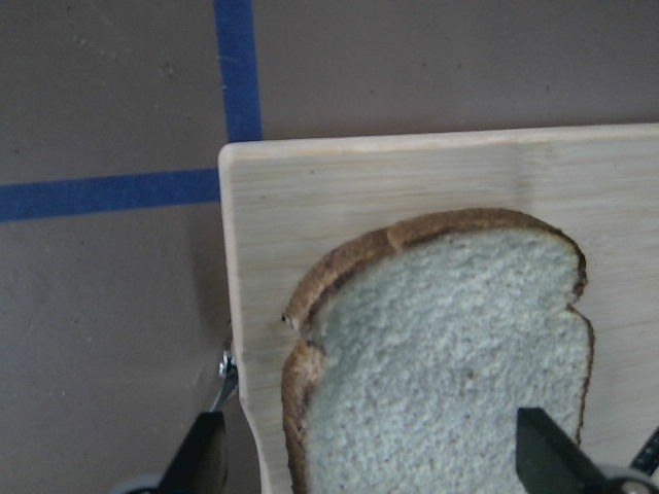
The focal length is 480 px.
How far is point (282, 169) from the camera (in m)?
0.13
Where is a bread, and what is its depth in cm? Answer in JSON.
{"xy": [438, 324], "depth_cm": 14.3}
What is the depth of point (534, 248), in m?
0.14
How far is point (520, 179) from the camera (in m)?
0.15
